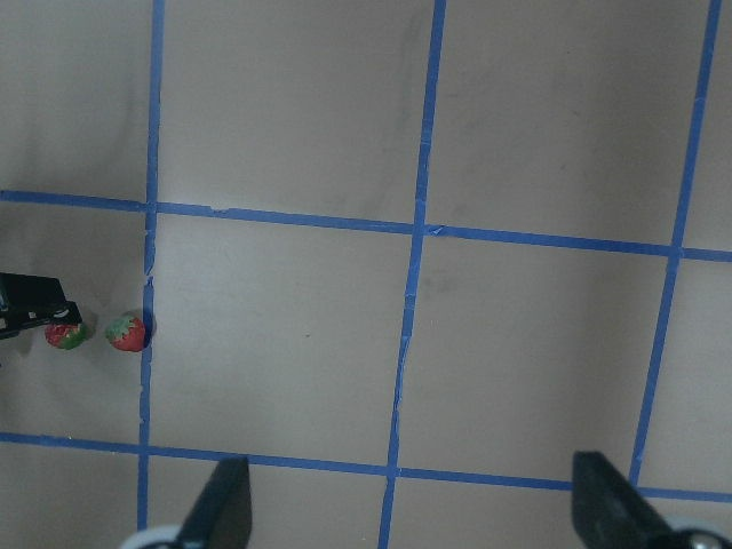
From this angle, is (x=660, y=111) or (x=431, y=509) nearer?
(x=660, y=111)

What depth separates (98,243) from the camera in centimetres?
48.8

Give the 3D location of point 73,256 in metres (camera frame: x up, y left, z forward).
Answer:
(0.018, 0.272, 0.490)

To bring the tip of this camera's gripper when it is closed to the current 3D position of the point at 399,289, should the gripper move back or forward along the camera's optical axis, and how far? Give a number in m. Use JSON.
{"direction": "forward", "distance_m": 0.333}

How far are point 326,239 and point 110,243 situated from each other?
199 millimetres

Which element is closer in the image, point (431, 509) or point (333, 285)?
point (333, 285)

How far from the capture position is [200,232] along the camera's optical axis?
19.13 inches

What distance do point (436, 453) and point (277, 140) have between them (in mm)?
332

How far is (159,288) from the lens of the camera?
49.4cm

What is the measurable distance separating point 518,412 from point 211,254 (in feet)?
1.07

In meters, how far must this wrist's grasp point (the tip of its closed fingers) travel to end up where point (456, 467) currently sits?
0.39

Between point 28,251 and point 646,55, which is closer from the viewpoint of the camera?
point 646,55

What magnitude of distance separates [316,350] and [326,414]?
0.07 meters

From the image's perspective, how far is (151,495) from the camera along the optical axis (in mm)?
528

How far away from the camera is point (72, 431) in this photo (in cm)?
51.7

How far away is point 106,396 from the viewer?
1.677ft

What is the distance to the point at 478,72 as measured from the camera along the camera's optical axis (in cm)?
46.2

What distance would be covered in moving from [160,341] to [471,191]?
322 millimetres

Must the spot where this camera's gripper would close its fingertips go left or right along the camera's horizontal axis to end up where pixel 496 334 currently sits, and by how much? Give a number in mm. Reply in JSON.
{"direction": "right", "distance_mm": 109}

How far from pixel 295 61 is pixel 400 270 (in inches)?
8.12

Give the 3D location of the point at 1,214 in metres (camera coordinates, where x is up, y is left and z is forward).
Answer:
(0.057, 0.335, 0.484)

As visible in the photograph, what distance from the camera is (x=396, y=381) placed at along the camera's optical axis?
507mm

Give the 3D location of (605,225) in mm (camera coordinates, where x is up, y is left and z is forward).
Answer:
(46, -216, 482)

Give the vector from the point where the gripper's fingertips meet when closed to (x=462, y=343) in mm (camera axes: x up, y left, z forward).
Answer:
(-6, -77, 341)

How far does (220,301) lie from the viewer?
496 millimetres
